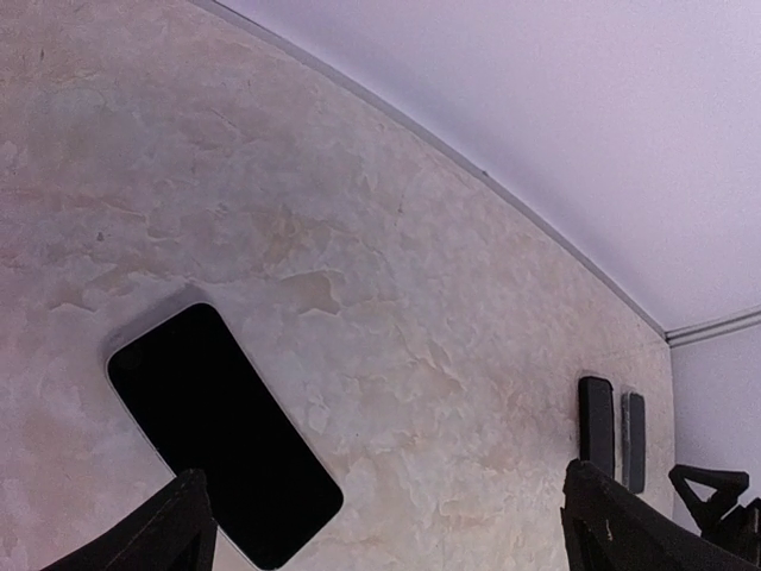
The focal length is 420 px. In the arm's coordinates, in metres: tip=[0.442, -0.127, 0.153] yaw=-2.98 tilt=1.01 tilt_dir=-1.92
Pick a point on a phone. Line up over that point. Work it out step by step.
Phone: at (186, 381)
Spot straight below the gripper: (226, 463)
Error right in the image ≈ -0.025 m
Error up in the image ≈ 0.042 m
Image right, in the arm's axes = (cos(yaw), sin(yaw)) = (cos(-2.98), sin(-2.98)) = (-0.987, -0.161)
Image up, in the arm's axes = (-sin(yaw), cos(yaw)) = (0.161, -0.987)
Move = error right * image right + error up * image up = -0.025 * (-0.987, -0.161) + 0.042 * (0.161, -0.987) = (0.031, -0.037) m
Goal = tip + move = (0.442, -0.127) + (0.031, -0.037) = (0.473, -0.164) m
Length of the move = sqrt(0.031^2 + (-0.037)^2) = 0.048 m
Lined up to begin with (within 0.02 m)? 0.048 >= 0.02, so no
